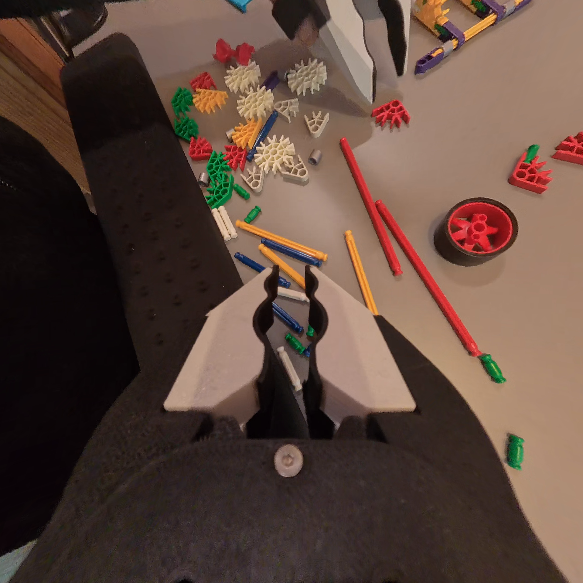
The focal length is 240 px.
- the surface at (142, 256) to the surface at (308, 449) dist: 0.21 meters
- the surface at (308, 449) depth (from camera): 0.05 meters
- dist the surface at (469, 130) to the surface at (536, 338): 0.17 meters
- point-to-point distance the surface at (61, 327)–the surface at (44, 477): 0.09 meters
- distance camera to the surface at (469, 130): 0.20 meters
- the surface at (142, 256) distance from lens: 0.21 meters
- the surface at (157, 303) z-depth: 0.19 meters
